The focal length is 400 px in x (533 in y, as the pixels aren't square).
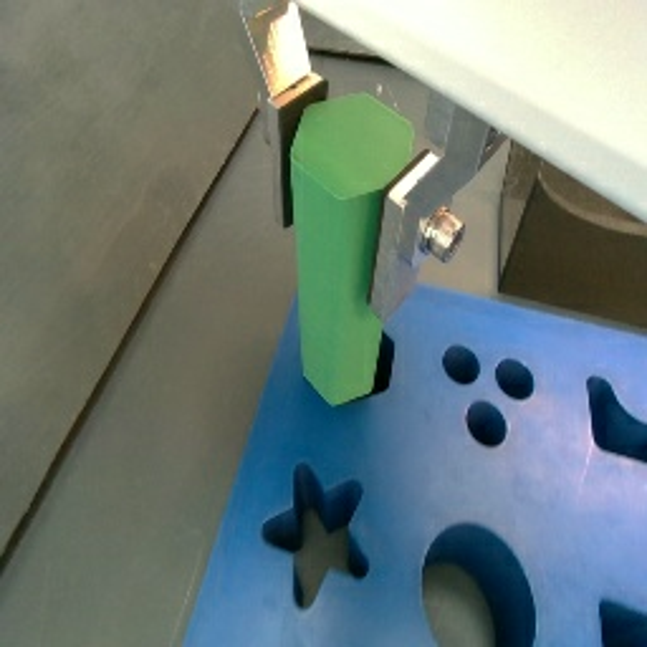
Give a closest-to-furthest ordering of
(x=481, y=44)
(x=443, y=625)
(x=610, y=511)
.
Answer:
(x=481, y=44), (x=610, y=511), (x=443, y=625)

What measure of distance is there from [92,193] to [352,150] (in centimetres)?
22.8

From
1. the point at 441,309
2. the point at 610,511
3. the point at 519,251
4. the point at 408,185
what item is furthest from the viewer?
the point at 519,251

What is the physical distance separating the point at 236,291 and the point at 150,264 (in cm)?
6.9

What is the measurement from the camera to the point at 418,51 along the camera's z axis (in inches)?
3.09

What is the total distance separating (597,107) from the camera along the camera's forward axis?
63mm

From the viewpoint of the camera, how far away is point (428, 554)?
0.172 metres

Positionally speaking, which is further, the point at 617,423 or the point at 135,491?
the point at 135,491

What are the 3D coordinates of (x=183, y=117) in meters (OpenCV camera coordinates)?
(-0.117, -0.138, 0.346)

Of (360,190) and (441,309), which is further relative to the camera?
(441,309)

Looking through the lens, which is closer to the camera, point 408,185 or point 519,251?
point 408,185

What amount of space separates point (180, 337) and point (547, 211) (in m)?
0.252

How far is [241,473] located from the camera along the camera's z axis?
184 mm

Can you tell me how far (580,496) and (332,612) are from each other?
114 mm

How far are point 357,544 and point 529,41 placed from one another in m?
0.147

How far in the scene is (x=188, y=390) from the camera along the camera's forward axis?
10.45 inches

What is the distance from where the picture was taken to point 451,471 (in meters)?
0.179

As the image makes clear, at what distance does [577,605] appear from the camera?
0.152 metres

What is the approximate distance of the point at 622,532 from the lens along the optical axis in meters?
0.164

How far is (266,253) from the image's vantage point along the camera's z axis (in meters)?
0.321

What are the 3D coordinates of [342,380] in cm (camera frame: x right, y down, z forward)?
(1.2, 1.8, 18.1)

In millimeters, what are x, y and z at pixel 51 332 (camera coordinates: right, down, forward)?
(-166, 3, 246)

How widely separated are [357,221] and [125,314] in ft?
0.728
